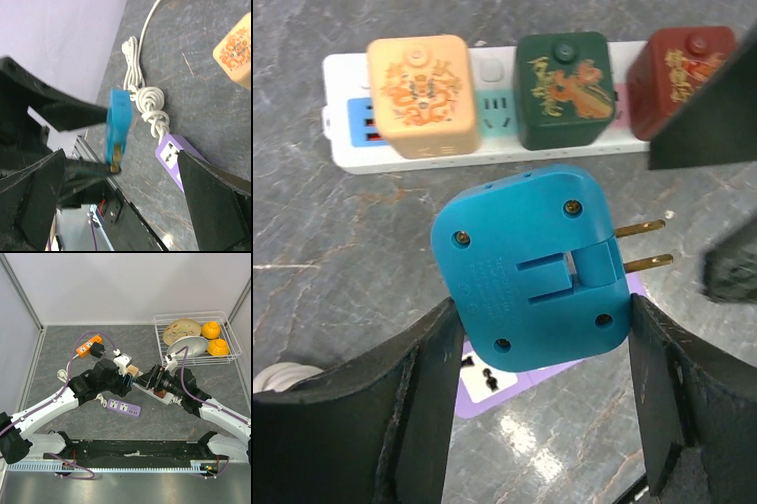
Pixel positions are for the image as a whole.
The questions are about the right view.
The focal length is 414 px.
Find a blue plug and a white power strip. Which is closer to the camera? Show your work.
Blue plug: at (526, 268), depth ≈ 13.0 cm
White power strip: at (342, 137), depth ≈ 27.8 cm
Comparison: 13.0 < 27.8
Closer: blue plug
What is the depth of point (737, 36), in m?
0.352
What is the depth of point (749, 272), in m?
0.087
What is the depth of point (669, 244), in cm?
34.0
